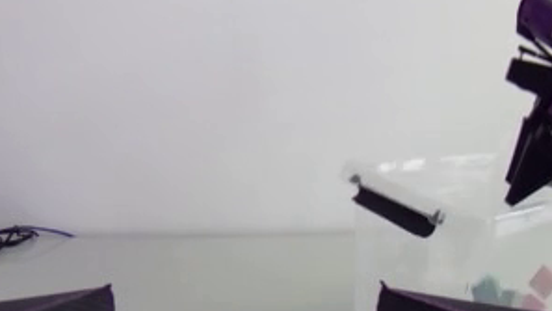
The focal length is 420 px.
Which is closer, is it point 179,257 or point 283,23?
point 179,257

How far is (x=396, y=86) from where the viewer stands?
794 mm

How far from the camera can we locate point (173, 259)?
666mm

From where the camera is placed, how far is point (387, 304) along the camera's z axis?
0.10 m

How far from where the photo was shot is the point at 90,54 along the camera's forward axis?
2.423ft

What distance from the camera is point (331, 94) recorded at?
786mm

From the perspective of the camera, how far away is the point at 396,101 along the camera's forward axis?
798 millimetres

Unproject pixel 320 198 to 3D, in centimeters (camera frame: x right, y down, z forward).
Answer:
(8.7, 8.2, 81.1)

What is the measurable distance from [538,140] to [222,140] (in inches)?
21.90

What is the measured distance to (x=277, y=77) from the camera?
30.46 inches

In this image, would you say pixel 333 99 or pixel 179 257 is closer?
pixel 179 257

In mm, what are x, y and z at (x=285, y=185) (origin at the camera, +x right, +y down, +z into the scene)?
(18, 56, 802)

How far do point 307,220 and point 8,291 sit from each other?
21.79 inches

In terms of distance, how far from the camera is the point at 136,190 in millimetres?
781

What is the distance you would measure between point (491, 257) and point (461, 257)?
1.19 inches

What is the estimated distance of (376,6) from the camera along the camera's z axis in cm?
77.0

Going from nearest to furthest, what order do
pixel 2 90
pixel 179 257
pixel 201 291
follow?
1. pixel 201 291
2. pixel 179 257
3. pixel 2 90

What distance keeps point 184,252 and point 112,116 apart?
294 mm

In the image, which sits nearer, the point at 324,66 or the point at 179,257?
the point at 179,257

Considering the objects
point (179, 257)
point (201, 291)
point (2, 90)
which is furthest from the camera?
point (2, 90)

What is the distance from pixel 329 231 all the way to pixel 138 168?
0.39 metres

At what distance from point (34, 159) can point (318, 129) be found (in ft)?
1.88

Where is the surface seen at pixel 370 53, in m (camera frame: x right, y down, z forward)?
(0.183, -0.197, 0.782)
